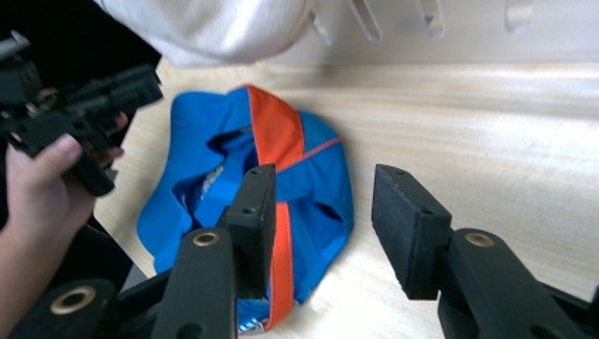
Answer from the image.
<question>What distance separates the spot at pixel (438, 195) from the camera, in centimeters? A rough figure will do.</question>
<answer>Its depth is about 17 cm.</answer>
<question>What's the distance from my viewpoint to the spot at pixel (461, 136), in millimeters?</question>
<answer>Its depth is about 173 mm.</answer>
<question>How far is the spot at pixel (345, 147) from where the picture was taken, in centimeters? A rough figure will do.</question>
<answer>It's about 22 cm away.</answer>
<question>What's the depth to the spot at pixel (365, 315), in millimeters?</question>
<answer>Estimated at 174 mm.</answer>
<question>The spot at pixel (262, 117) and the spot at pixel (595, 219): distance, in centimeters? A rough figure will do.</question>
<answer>I get 19 cm.</answer>
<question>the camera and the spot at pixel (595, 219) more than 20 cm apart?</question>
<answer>no</answer>
